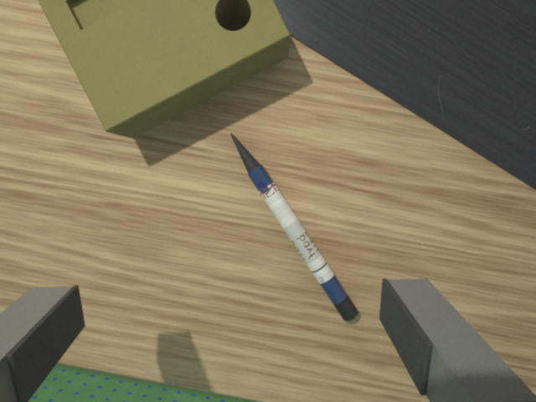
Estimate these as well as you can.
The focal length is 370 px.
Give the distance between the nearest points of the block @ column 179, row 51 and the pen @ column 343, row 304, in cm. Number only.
2
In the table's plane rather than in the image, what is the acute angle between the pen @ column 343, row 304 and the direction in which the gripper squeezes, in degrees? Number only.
58
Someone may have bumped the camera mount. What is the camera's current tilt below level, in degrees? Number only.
86
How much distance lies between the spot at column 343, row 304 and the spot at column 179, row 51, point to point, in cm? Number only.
14
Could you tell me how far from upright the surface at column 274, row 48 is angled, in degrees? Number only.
0
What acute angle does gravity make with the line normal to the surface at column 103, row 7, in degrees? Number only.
0
